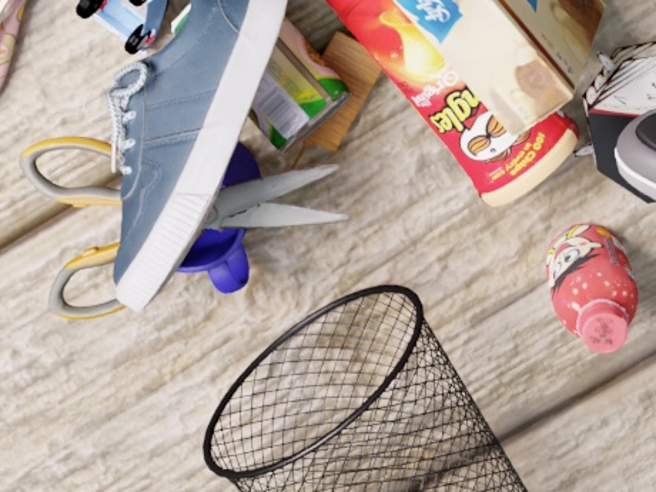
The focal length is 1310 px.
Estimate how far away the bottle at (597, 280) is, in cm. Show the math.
Edge pixels: (572, 225), (613, 352)
True size across the view ≈ 9.4 cm
Apparent size = √((613 - 572)² + (352 - 225)²) = 133 px
Depth = focal length × true size / apparent size = 1310 × 9.4 / 133 = 92.6 cm
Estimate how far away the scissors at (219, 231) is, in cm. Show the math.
Edge pixels: (57, 272), (344, 218)
True size across the view ≈ 20.0 cm
Apparent size = √((344 - 57)² + (272 - 218)²) = 292 px
Depth = focal length × true size / apparent size = 1310 × 20.0 / 292 = 89.7 cm
